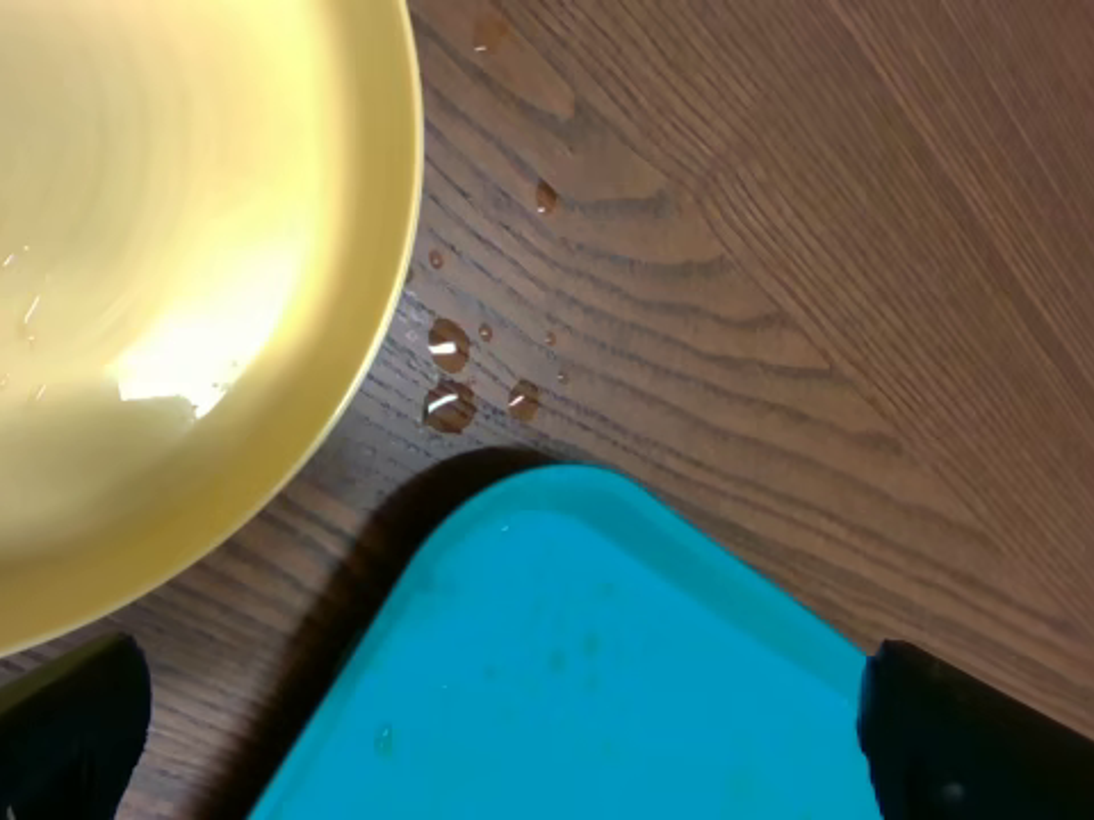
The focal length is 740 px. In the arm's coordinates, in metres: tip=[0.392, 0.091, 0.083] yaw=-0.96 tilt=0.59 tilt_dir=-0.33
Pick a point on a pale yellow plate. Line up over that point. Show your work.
Pale yellow plate: at (99, 181)
Going straight down, the gripper lands at: (315, 509)
Offset right in the picture ≈ -0.043 m
Offset up in the picture ≈ 0.071 m
Picture right, in the arm's axes = (cos(yaw), sin(yaw)) = (cos(-0.96), sin(-0.96)) = (0.574, -0.819)
Picture up, in the arm's axes = (-sin(yaw), cos(yaw)) = (0.819, 0.574)
Move = offset right × picture right + offset up × picture up = -0.043 × (0.574, -0.819) + 0.071 × (0.819, 0.574) = (0.033, 0.076) m
Target = tip + move = (0.392, 0.091) + (0.033, 0.076) = (0.425, 0.167) m
Distance to move = √(0.033² + 0.076²) = 0.083 m
Already lined up (within 0.02 m)? 0.083 ≥ 0.02, so no
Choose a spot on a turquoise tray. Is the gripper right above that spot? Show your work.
Turquoise tray: at (589, 675)
Going straight down, the gripper lands at: (315, 509)
Offset right in the picture ≈ 0.079 m
Offset up in the picture ≈ -0.059 m
Picture right, in the arm's axes = (cos(yaw), sin(yaw)) = (cos(-0.96), sin(-0.96)) = (0.574, -0.819)
Picture up, in the arm's axes = (-sin(yaw), cos(yaw)) = (0.819, 0.574)
Move = offset right × picture right + offset up × picture up = 0.079 × (0.574, -0.819) + (-0.059) × (0.819, 0.574) = (-0.003, -0.099) m
Target = tip + move = (0.392, 0.091) + (-0.003, -0.099) = (0.389, -0.008) m
Distance to move = √((-0.003)² + (-0.099)²) = 0.099 m
Lined up (within 0.02 m)? 0.099 ≥ 0.02, so no
